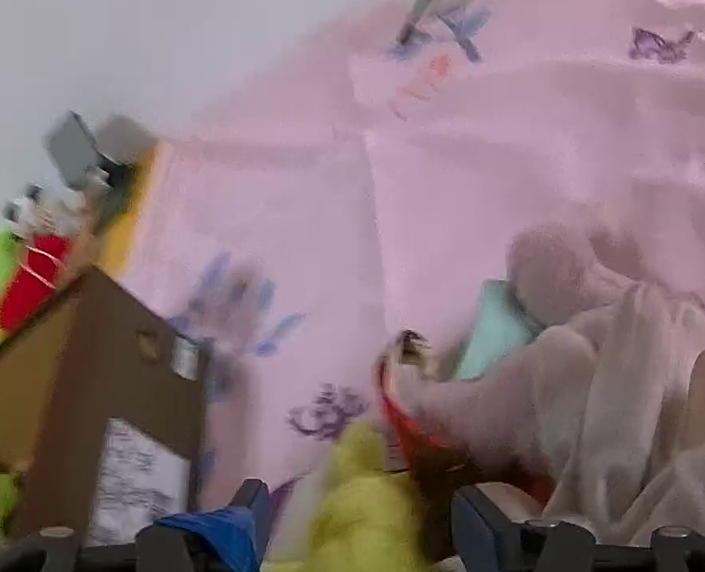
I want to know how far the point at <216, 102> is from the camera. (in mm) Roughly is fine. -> 712 millimetres
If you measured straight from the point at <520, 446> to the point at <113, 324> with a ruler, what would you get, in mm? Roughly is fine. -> 257 millimetres
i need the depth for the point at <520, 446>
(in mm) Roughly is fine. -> 170 millimetres
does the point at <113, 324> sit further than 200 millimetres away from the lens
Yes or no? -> yes
